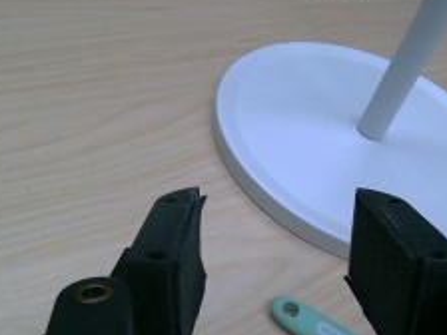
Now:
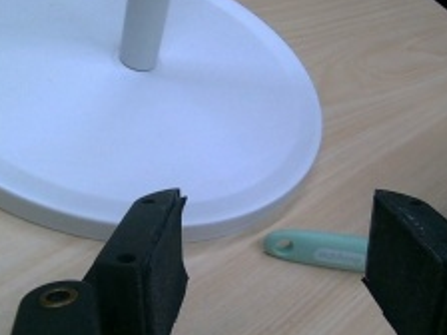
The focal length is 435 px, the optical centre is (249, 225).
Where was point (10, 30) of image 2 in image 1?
[286, 108]
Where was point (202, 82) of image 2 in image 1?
[418, 149]
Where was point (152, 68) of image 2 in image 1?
[382, 138]
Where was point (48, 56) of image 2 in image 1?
[312, 127]
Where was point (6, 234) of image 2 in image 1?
[302, 252]
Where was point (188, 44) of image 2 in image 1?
[403, 118]
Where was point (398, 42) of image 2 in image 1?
out of view
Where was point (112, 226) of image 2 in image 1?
hidden
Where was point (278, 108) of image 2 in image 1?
out of view
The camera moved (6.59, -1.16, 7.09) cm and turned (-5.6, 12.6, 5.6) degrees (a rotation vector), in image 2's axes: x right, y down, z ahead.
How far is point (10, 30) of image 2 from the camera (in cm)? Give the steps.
Match in image 1: (286, 108)
Lens distortion: small
With the camera's turn undone = (286, 108) rotated by (5.6, -12.6, -5.6) degrees = (175, 61)
Parallax in x = 175 - 10 = 165 px
Pixels from centre = 175 - 249 = -74 px
Depth = (focal length * move right - pixels from centre * move ahead) / parallax = (435 * 6.59 - (-74) * 7.09) / 165 = (2866.65 - (-524.66)) / 165 = 3391.31 / 165 = 20.6 cm
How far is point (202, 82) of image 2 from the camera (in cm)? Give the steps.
Match in image 1: (418, 149)
Lens distortion: small
With the camera's turn undone = (418, 149) rotated by (5.6, -12.6, -5.6) degrees = (308, 99)
Parallax in x = 308 - 202 = 106 px
Pixels from centre = 308 - 249 = 59 px
Depth = (focal length * move right - pixels from centre * move ahead) / parallax = (435 * 6.59 - 59 * 7.09) / 106 = (2866.65 - 418.31) / 106 = 2448.34 / 106 = 23.1 cm
